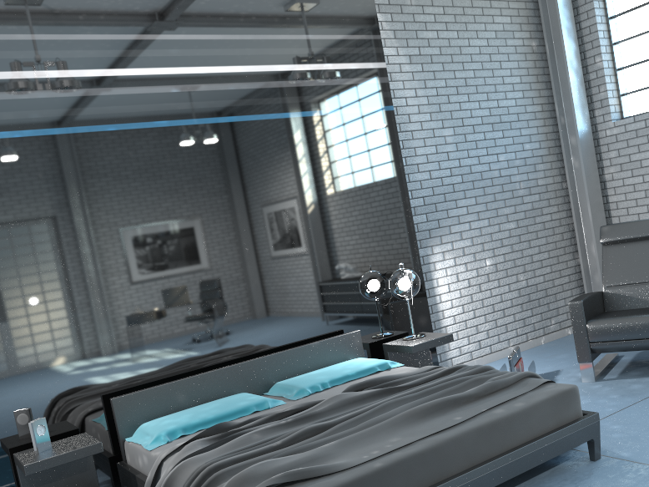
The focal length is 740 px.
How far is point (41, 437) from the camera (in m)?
4.194
